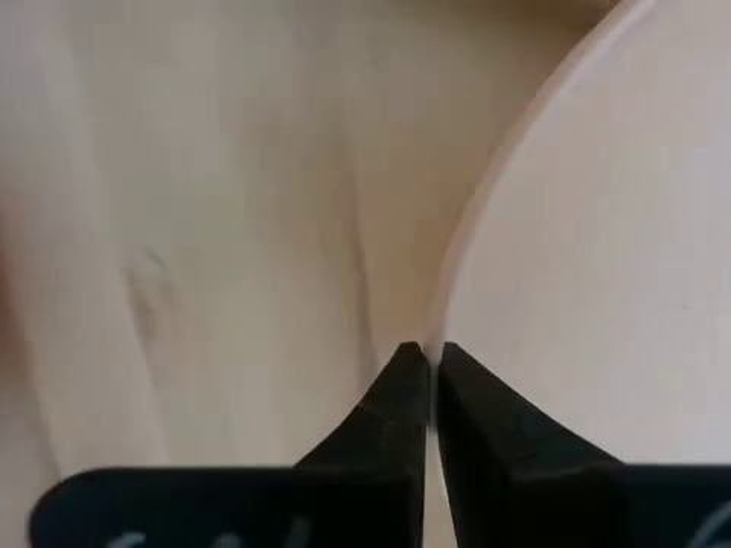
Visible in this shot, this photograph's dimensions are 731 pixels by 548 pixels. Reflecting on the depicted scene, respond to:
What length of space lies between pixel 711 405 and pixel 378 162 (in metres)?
0.140

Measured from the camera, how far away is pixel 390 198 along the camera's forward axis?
0.649 feet

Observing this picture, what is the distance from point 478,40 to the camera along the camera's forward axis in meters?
0.186

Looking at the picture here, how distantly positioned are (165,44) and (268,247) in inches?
3.16

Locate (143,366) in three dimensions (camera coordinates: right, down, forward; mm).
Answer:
(-89, 37, 202)

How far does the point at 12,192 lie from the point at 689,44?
0.216 m

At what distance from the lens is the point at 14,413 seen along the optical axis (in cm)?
20.1

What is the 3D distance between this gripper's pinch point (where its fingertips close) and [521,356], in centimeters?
3.2

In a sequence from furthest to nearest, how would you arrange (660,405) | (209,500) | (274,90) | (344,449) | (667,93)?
1. (274,90)
2. (660,405)
3. (667,93)
4. (344,449)
5. (209,500)

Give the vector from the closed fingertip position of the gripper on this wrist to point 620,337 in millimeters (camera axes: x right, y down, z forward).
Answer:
(56, -1, 26)

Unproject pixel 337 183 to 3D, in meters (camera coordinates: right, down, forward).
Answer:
(-0.011, -0.036, 0.194)

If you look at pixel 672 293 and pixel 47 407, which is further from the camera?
pixel 47 407

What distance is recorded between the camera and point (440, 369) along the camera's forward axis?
0.090m

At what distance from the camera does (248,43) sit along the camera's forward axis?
7.04 inches

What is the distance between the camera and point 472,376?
0.085 meters

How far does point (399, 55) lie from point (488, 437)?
15.9cm

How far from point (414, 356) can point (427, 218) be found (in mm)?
114

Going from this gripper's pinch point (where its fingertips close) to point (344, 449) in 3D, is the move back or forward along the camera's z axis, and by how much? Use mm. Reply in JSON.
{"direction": "back", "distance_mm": 47}

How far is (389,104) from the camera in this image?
7.42 inches

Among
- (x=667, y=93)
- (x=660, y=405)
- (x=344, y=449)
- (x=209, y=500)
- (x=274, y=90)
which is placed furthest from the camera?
(x=274, y=90)

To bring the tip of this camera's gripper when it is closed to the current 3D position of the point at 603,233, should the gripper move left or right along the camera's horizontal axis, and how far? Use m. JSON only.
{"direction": "right", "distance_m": 0.046}

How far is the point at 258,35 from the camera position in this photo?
178 millimetres

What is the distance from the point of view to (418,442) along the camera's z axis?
65mm

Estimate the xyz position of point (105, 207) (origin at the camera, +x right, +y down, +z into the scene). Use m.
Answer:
(-0.096, -0.025, 0.187)

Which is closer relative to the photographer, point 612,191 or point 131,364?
point 612,191

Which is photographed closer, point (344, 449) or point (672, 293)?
point (344, 449)

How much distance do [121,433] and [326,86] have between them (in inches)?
6.44
